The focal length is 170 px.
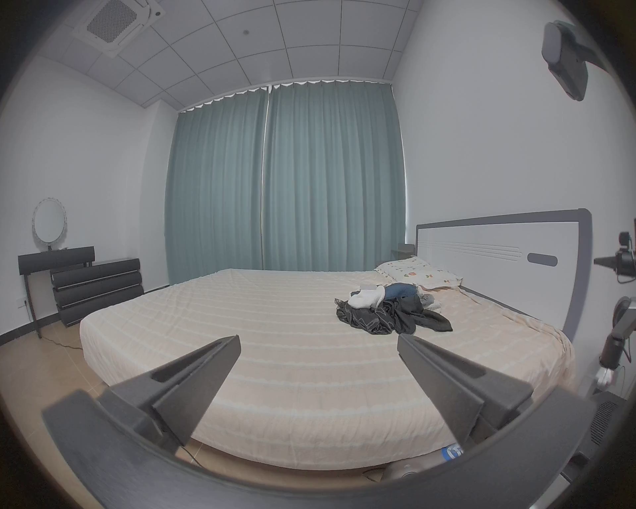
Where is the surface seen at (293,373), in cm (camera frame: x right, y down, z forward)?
(-6.0, 30.2, 37.9)

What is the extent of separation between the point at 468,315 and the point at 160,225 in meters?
3.365

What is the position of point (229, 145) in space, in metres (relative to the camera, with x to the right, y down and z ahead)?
(-1.167, -1.438, 1.885)

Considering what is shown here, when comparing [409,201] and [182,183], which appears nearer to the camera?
[409,201]

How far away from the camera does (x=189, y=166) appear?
1944mm

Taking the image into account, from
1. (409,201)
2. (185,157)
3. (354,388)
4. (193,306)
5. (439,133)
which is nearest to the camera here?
(354,388)

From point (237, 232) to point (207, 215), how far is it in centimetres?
52.6

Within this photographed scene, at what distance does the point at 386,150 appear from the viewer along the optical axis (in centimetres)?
180.1

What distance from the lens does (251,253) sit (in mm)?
2011

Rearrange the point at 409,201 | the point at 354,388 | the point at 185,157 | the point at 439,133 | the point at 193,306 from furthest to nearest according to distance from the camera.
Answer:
the point at 185,157, the point at 409,201, the point at 439,133, the point at 193,306, the point at 354,388

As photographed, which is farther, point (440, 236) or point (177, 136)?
point (177, 136)

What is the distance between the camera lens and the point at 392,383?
1.074 ft

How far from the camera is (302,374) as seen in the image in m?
0.378

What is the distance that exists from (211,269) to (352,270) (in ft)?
6.048

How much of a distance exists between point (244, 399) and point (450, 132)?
68.22 inches

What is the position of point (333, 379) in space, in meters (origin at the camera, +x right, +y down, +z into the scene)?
(0.038, 0.303, 0.357)

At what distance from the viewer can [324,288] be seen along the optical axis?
1115mm

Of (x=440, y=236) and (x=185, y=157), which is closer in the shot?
(x=440, y=236)

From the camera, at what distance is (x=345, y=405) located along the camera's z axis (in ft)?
0.921

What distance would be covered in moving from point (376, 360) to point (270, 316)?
1.521 feet

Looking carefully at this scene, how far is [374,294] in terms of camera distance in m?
0.703

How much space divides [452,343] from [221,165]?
8.819 ft

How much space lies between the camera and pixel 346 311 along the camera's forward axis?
67.2cm
